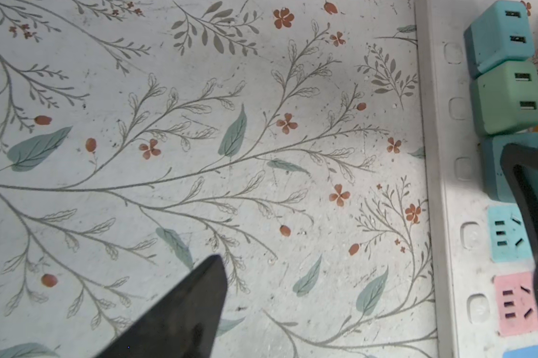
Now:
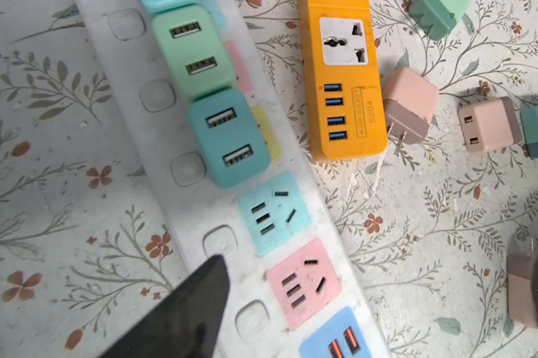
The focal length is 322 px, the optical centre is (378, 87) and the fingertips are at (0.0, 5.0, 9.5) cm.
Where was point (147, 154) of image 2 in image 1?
[443, 147]
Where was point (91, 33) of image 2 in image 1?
[432, 51]
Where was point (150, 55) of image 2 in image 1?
[460, 79]
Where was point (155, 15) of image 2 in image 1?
[507, 60]
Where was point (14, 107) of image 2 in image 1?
[365, 78]
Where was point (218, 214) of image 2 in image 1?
[474, 212]
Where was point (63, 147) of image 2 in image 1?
[380, 116]
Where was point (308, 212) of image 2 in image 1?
[530, 247]
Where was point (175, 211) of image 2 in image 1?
[450, 194]
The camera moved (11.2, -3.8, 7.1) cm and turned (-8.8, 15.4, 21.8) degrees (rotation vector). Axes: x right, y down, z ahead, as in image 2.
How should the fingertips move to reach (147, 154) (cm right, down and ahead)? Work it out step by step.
Match in image 1: (443, 147)
Lens distortion: small
With the camera's turn undone = (443, 147) rotated by (8.8, -15.4, -21.8) degrees = (365, 86)
Shift in x = 365 - 147 = 218 px
Pixels from centre = 365 - 378 = -13 px
Depth = (focal length * move right - pixels from centre * move ahead) / shift = (322 * 11.2 - (-13) * 7.1) / 218 = (3606.4 - (-92.3)) / 218 = 3698.7 / 218 = 17.0 cm
Right of the camera ≈ -12.2 cm
Down from the camera ≈ 3.3 cm
From the fingertips = (right, down, depth) - fingertips = (-12.2, 3.3, 17.0) - (0.0, 5.0, 9.5) = (-12.2, -1.7, 7.5) cm
Between the fingers? no
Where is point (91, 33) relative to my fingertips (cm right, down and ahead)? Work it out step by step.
Match in image 1: (432, 51)
Lens distortion: small
With the camera's turn undone = (432, 51) rotated by (8.8, -15.4, -21.8) degrees = (320, -1)
Shift in x = 320 - 91 = 229 px
Pixels from centre = 320 - 378 = -58 px
Depth = (focal length * move right - pixels from centre * move ahead) / shift = (322 * 11.2 - (-58) * 7.1) / 229 = (3606.4 - (-411.8)) / 229 = 4018.2 / 229 = 17.5 cm
Right of the camera ≈ -15.6 cm
Down from the camera ≈ -2.8 cm
From the fingertips = (right, down, depth) - fingertips = (-15.6, -2.8, 17.5) - (0.0, 5.0, 9.5) = (-15.6, -7.8, 8.0) cm
Between the fingers? no
